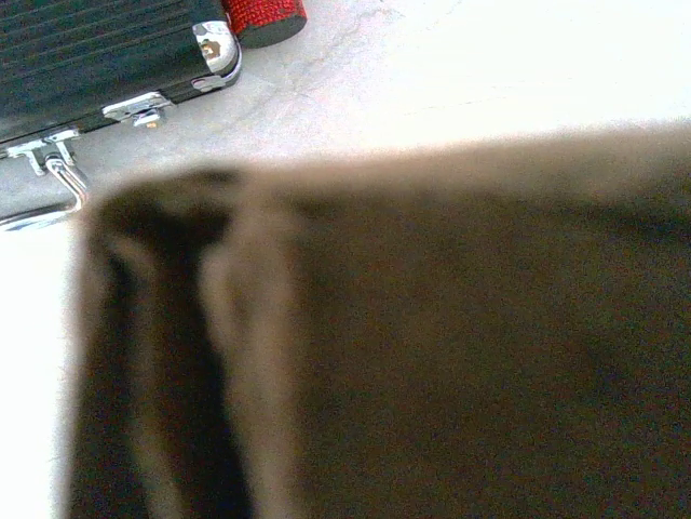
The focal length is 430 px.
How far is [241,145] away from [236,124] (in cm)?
1.2

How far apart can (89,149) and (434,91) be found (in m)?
0.199

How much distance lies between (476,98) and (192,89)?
0.163 meters

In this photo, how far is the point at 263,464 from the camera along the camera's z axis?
0.070m

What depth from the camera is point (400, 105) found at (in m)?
0.249

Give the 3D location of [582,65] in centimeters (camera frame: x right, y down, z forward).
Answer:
(15.0, -12.0, 25.9)

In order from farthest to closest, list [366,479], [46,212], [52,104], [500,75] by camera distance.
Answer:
[500,75]
[46,212]
[52,104]
[366,479]

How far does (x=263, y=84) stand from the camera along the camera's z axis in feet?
0.781

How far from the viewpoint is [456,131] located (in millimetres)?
256

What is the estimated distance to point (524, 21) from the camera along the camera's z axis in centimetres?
25.0

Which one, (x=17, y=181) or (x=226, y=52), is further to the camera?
(x=17, y=181)

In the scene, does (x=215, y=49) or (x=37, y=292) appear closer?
(x=215, y=49)

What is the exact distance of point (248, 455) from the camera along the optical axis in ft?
0.226

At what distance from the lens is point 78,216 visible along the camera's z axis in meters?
0.236

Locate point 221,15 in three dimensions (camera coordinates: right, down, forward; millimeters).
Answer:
(-49, -102, 175)

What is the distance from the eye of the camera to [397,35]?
0.242 metres

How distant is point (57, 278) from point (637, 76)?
37.3 cm

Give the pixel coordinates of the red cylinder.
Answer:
(262,13)
